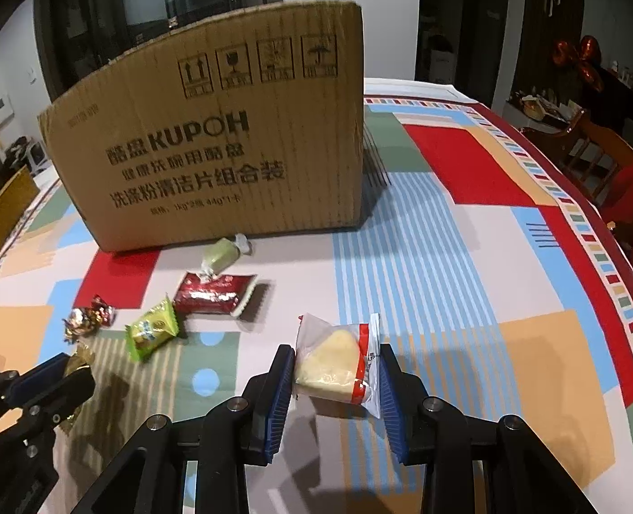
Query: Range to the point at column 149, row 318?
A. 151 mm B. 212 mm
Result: A
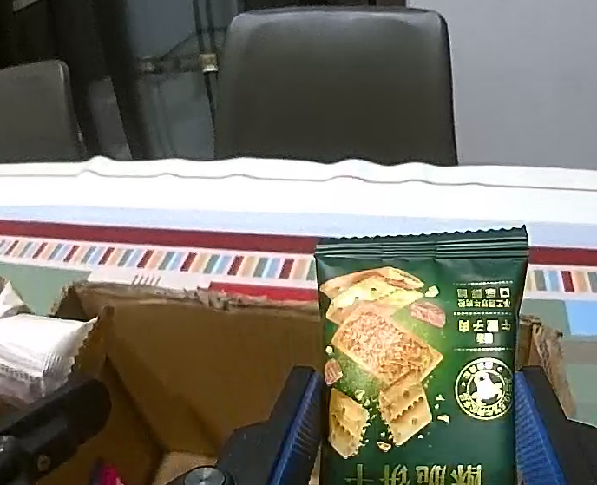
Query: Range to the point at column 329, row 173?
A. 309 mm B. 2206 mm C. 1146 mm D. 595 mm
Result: D
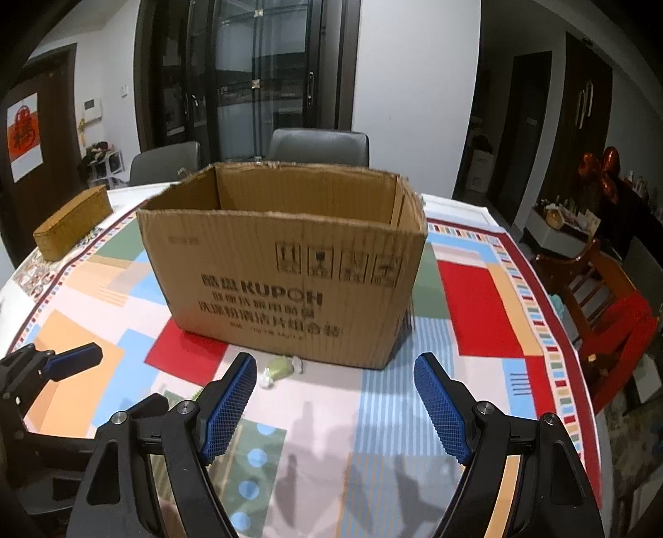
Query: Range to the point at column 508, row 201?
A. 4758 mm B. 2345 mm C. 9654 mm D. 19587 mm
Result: B
